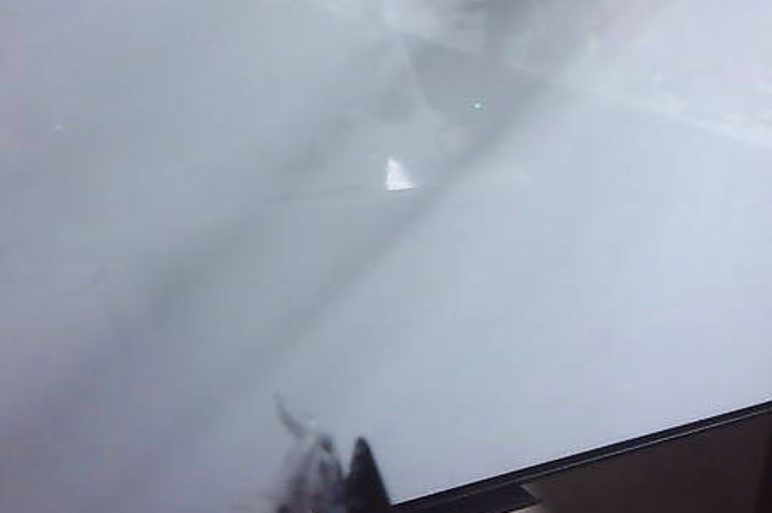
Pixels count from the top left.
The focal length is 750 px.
### In the approach direction, what's the distance between the fingertips and the blank whiteboard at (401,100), in millimetres? A rough figure will do. Just the number.
402

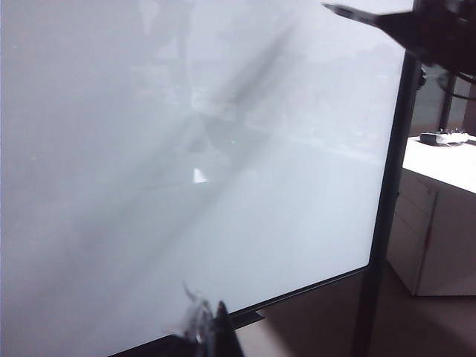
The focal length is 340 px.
### In the approach direction, what's the distance between the fingertips and the blank whiteboard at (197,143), in millimetres? A rough figure will do. Just the number.
397

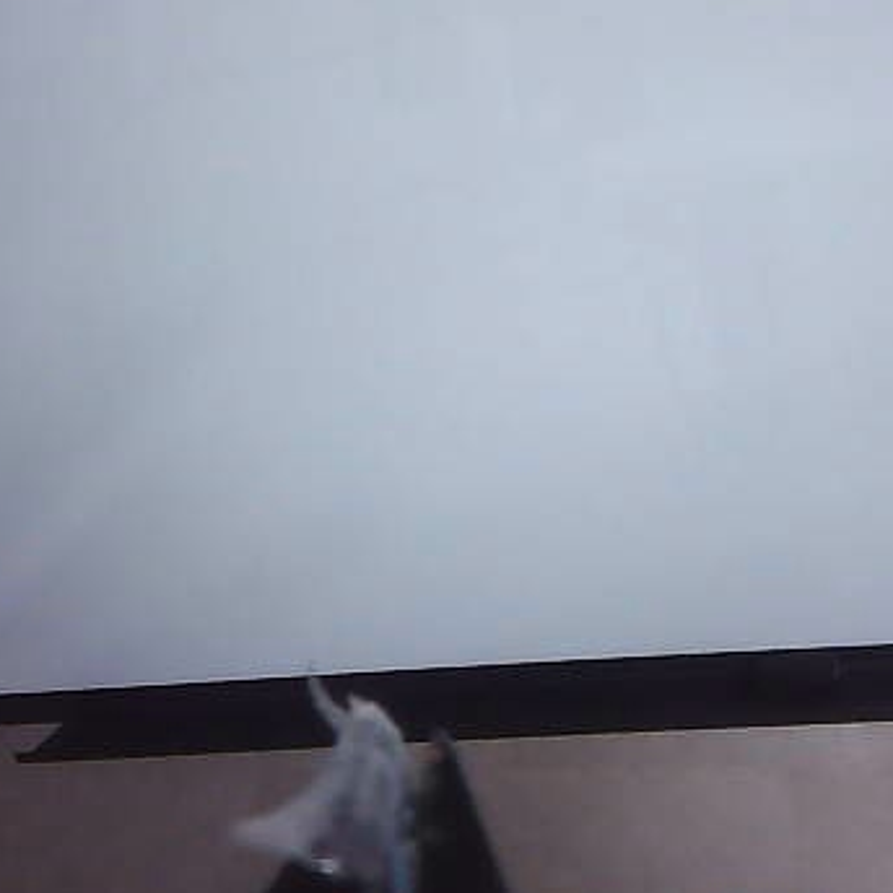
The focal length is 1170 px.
### In the approach direction, what's the distance between the fingertips and the blank whiteboard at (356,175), in millimetres? A rough figure will do. Just the number.
321

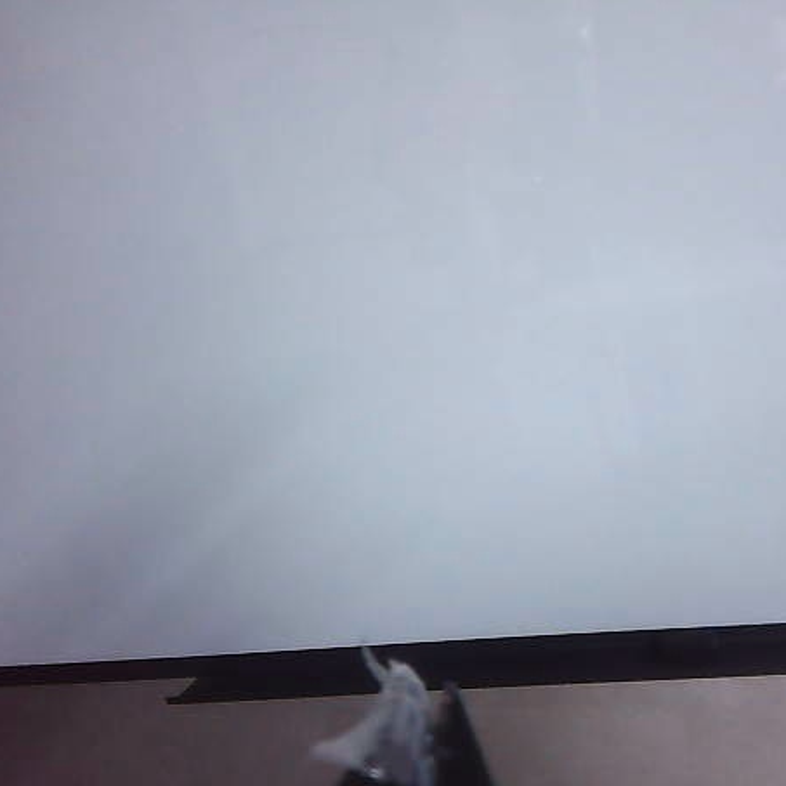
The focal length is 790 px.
### In the approach direction, what's the distance between the fingertips and the blank whiteboard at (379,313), in millimetres? A rough figure will do. Just the number.
323

